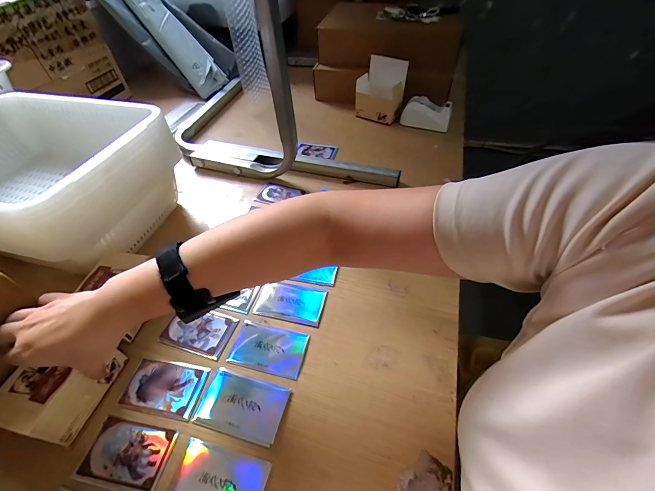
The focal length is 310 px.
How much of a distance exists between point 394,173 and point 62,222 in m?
0.518

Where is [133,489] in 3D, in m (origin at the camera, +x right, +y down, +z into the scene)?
(-0.194, 0.245, 0.312)

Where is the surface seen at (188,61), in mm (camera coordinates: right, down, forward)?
(-411, -544, 921)

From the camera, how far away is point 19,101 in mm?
560

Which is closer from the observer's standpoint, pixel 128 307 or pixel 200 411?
pixel 128 307

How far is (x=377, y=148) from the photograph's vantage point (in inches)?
28.75

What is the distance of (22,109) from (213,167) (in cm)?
34.1

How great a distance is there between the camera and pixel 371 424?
345 mm

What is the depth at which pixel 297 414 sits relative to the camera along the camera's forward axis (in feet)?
1.157

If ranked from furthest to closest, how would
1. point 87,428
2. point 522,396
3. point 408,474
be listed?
point 87,428 > point 408,474 > point 522,396

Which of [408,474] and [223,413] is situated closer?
[408,474]

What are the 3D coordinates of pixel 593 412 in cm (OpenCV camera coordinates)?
(15.3, 9.6, 18.0)

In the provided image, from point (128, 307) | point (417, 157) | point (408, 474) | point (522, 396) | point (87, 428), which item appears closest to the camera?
point (522, 396)

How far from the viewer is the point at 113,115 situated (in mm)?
520

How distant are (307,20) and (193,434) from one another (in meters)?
1.173

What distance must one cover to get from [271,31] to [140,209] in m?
0.330

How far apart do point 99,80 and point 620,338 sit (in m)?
1.172

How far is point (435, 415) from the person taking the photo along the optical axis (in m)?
0.350

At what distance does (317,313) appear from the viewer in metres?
0.440

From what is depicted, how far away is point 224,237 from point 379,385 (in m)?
0.251

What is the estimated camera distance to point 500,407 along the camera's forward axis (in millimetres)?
244

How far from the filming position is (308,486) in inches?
12.22

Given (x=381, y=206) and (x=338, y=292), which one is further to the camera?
(x=338, y=292)
